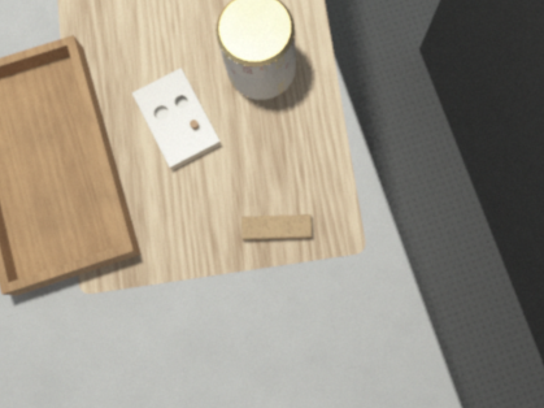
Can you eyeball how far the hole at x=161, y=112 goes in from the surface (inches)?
0.4

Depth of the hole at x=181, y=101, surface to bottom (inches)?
0.5

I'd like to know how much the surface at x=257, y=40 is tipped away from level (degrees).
0

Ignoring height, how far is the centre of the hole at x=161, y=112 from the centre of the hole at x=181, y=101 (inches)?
0.9

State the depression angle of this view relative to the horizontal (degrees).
80

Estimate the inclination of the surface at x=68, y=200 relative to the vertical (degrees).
90

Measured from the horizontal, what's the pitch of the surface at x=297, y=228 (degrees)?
0

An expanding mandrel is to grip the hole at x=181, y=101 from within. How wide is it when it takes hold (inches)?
0.6

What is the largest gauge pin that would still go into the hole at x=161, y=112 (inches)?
0.6

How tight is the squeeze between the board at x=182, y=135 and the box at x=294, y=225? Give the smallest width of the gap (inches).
3.1

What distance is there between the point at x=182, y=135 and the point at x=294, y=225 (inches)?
5.8

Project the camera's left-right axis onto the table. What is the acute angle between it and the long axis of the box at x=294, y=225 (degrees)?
2

